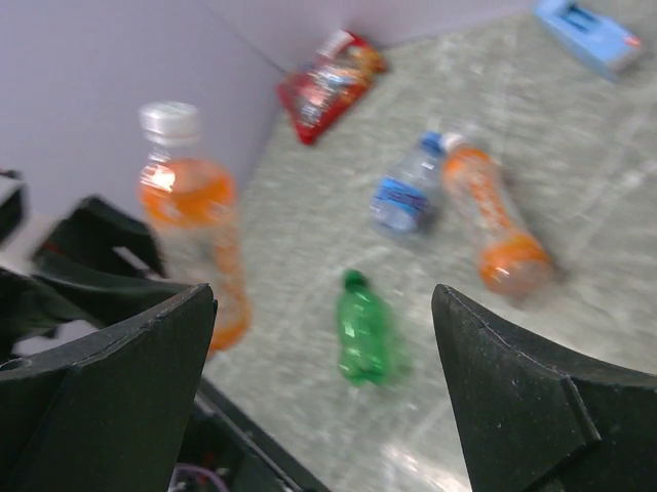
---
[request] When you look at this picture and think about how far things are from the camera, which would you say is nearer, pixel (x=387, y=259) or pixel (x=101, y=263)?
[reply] pixel (x=101, y=263)
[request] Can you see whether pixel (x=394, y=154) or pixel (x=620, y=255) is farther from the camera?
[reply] pixel (x=394, y=154)
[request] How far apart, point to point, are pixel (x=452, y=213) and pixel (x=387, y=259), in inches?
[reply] 4.3 in
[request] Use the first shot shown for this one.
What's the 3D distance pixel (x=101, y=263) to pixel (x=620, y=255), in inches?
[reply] 18.5 in
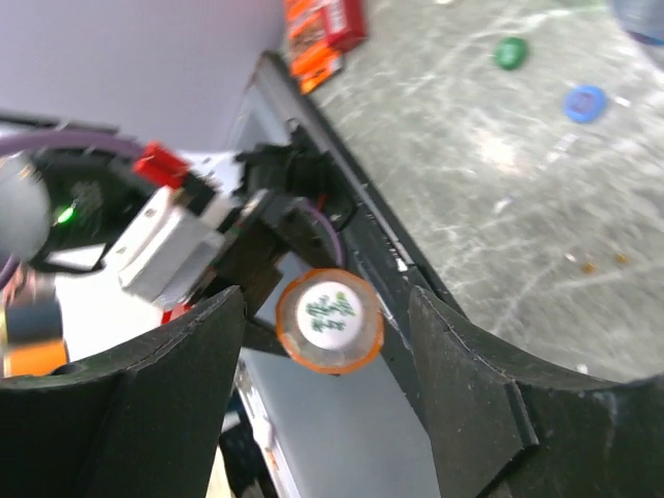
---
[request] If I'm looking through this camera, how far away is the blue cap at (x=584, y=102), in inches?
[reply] 14.4 in
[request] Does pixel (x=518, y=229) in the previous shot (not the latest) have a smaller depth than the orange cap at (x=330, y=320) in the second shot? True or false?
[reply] false
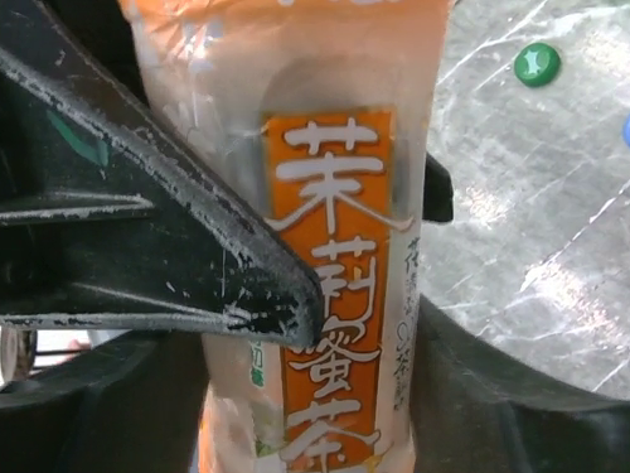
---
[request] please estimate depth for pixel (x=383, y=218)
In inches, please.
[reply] 3.5 in
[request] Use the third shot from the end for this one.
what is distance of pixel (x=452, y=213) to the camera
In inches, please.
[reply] 20.8 in
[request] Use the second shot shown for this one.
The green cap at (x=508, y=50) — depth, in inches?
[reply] 16.1 in
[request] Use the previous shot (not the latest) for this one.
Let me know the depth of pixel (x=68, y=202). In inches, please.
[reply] 8.5 in
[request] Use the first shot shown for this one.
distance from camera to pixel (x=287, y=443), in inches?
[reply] 21.9 in
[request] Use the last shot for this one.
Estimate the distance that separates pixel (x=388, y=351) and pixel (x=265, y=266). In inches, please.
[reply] 1.5 in
